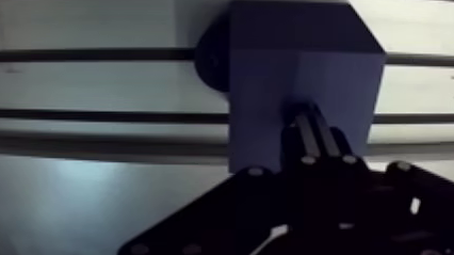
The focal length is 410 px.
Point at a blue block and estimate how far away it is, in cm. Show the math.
Position in the image: (308, 57)
Edges: (230, 86), (378, 86)
Size in the image = 378 - 230 = 148 px
Actual size ~ 7.3 cm
Distance = focal length * actual size / size in the image = 410 * 7.3 / 148 = 20.2 cm
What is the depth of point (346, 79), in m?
0.19
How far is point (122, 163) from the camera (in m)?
0.30
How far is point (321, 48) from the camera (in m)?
0.19
